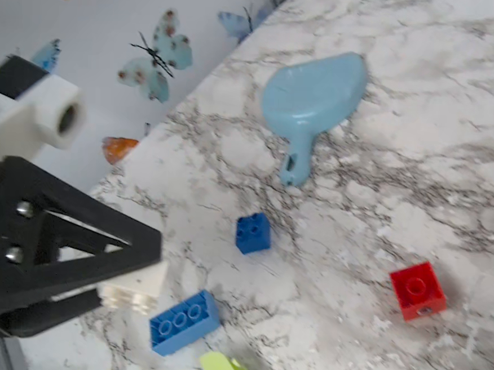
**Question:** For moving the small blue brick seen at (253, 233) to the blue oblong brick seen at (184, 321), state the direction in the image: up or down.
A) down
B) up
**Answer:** A)

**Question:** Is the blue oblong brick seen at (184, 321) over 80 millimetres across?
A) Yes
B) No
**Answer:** B)

